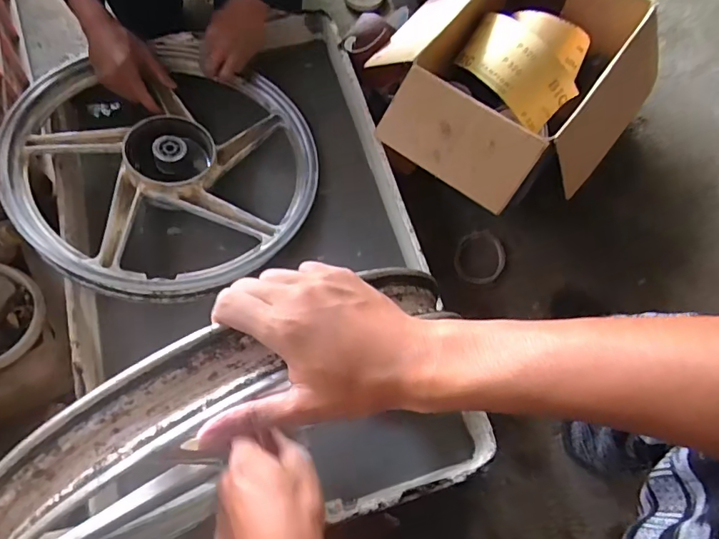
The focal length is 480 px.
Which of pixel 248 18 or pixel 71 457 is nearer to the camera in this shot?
pixel 71 457

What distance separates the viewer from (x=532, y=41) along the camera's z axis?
70.2cm

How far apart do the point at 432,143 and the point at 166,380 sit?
52.9 cm

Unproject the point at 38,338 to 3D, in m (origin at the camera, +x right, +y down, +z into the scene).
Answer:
(-0.431, 0.092, 0.658)

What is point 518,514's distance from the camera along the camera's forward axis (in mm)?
650

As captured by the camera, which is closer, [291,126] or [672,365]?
[672,365]

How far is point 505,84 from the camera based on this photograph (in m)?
0.708

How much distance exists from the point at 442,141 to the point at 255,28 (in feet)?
1.161

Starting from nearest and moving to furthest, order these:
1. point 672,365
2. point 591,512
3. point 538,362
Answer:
point 672,365 < point 538,362 < point 591,512

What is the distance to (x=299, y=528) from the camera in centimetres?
32.5

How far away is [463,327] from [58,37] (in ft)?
3.718

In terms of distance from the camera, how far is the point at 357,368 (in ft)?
0.885

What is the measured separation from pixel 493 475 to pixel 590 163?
48.6cm

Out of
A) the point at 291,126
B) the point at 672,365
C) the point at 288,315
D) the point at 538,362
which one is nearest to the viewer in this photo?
the point at 672,365

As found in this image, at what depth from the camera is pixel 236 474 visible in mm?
356

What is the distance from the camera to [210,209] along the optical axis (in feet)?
2.423

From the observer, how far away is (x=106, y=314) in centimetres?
74.3

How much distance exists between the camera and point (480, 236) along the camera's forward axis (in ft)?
2.560

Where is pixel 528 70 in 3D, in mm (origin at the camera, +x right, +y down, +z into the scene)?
(248, -291, 697)

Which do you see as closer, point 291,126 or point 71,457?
point 71,457

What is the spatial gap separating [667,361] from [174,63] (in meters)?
0.857

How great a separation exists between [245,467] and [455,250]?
1.742 feet

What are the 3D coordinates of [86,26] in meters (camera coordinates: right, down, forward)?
(-0.424, -0.378, 0.757)
